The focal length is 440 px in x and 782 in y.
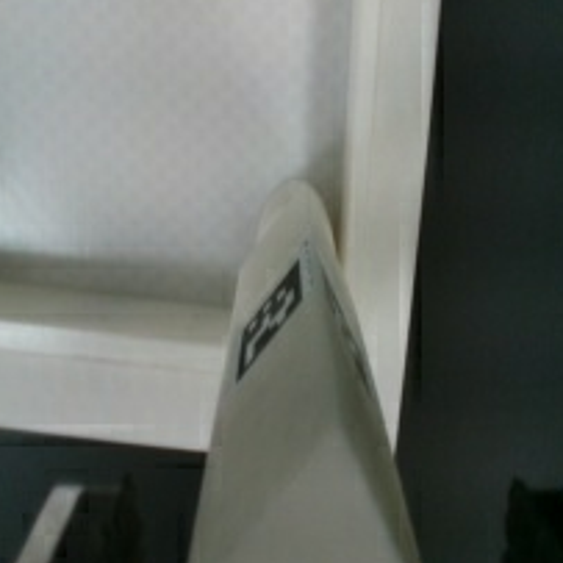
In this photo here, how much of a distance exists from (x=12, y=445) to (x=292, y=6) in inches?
6.91

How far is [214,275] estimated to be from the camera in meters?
0.198

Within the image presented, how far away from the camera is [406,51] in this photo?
0.510 feet

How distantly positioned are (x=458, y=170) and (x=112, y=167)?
0.150m

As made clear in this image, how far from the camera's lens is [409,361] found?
206mm

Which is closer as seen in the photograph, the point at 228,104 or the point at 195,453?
the point at 228,104

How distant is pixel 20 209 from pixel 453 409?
0.669 feet

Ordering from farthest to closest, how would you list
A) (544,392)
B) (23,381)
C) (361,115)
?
(544,392)
(23,381)
(361,115)

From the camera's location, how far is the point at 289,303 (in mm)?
95

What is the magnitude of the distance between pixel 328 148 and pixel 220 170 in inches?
1.85

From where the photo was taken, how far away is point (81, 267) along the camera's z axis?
0.198 meters

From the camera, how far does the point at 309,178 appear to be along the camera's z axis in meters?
0.190

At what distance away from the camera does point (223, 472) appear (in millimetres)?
83

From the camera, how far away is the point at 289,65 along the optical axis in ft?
0.596

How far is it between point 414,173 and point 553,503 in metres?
0.097

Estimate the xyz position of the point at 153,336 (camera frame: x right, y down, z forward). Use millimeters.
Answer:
(-51, 13, 178)

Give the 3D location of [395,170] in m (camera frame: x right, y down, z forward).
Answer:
(0.043, -0.023, 0.163)

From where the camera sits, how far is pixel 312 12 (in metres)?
0.178

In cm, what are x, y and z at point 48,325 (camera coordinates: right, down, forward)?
(-9.3, 1.0, 17.7)

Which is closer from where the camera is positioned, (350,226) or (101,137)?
(350,226)

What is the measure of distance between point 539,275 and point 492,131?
0.046 meters

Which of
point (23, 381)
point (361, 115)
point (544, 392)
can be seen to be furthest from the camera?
point (544, 392)

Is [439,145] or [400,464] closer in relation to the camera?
[439,145]
